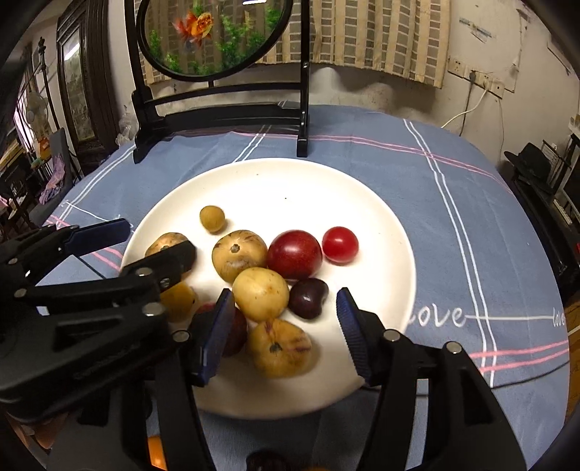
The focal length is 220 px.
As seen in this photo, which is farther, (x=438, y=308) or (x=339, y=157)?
(x=339, y=157)

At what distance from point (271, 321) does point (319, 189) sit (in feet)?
0.53

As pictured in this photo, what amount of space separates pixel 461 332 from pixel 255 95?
3.685 feet

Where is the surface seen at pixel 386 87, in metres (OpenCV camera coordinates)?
(0.433, -0.648, 0.734)

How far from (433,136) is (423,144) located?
0.249 feet

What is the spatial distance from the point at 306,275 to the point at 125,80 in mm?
1629

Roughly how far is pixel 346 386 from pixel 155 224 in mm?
223

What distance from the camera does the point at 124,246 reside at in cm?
20.3

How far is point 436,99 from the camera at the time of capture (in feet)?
2.24

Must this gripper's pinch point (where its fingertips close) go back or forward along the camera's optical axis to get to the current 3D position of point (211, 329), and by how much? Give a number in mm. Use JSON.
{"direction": "back", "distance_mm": 47}

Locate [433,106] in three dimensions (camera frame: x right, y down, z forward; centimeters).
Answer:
(65.8, -58.5, 71.0)

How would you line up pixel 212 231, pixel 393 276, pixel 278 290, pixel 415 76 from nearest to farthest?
pixel 278 290
pixel 393 276
pixel 212 231
pixel 415 76

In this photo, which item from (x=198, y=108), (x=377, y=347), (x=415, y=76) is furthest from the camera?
(x=415, y=76)

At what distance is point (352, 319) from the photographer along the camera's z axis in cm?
9.2

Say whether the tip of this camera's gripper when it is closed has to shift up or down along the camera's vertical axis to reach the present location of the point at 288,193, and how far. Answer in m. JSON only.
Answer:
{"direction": "up", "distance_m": 0.086}

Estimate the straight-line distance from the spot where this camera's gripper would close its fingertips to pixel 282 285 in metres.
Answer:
0.02

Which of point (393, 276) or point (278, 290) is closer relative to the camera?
point (278, 290)

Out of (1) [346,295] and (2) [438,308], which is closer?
(1) [346,295]

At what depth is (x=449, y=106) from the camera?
675 mm

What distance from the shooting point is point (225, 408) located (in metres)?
0.10

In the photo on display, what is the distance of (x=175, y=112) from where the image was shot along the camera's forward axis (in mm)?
376

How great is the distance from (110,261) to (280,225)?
7.91 inches

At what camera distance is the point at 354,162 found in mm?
305

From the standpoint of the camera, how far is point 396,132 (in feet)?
1.21

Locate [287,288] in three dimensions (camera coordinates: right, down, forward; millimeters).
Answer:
(0, 35, 147)

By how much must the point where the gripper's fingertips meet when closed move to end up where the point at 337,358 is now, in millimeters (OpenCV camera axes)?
(33, 47, 4)

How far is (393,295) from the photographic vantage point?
151 mm
